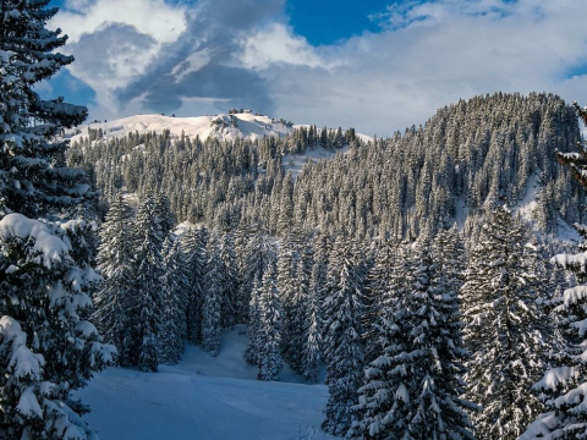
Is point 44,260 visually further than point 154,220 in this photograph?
No

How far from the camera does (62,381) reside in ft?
36.7

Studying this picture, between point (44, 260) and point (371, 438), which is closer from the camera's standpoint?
point (44, 260)

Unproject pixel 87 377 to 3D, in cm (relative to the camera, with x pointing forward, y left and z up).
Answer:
(1199, 516, -394)

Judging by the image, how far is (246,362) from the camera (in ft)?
192

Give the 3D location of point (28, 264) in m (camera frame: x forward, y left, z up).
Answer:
(9.48, 5.23, -0.88)

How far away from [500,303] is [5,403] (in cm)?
2056

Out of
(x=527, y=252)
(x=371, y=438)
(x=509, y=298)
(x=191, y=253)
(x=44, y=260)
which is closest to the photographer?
(x=44, y=260)

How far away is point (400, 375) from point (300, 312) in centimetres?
3873

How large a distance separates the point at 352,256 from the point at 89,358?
30449 millimetres

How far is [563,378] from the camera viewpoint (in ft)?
32.9

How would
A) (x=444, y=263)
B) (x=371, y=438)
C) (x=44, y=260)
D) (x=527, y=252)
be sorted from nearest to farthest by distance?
1. (x=44, y=260)
2. (x=371, y=438)
3. (x=527, y=252)
4. (x=444, y=263)

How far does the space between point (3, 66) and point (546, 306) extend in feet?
42.8

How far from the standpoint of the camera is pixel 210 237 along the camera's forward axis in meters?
71.1

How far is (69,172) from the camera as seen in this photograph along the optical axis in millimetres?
12772

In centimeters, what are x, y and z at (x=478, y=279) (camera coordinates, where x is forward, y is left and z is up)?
(2602, -1036, -332)

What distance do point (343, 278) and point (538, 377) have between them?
60.1 ft

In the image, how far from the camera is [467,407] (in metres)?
18.5

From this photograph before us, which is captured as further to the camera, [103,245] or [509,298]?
[103,245]

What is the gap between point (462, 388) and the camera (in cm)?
1925

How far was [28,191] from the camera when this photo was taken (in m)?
11.0

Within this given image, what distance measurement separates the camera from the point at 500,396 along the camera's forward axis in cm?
2182

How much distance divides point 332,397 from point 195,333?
110 feet
